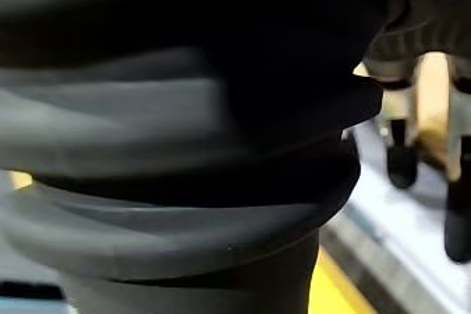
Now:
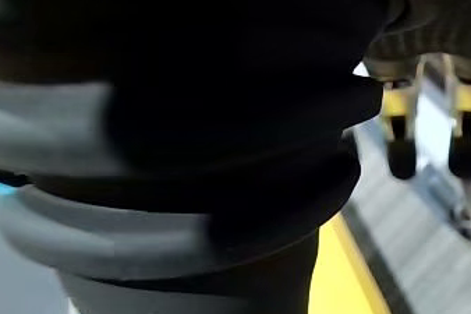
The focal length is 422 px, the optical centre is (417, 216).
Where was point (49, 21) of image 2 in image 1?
on the gripper
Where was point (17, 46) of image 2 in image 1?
on the gripper
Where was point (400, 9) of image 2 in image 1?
on the gripper
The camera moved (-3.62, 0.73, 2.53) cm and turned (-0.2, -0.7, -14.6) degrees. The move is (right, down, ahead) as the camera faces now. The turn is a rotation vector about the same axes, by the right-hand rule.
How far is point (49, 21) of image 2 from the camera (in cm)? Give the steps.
Match in image 1: it moves with the camera, so can't triangulate
Estimated depth ≈ 3.6 cm
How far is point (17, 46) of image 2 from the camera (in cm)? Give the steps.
Match in image 1: it moves with the camera, so can't triangulate
Estimated depth ≈ 3.7 cm
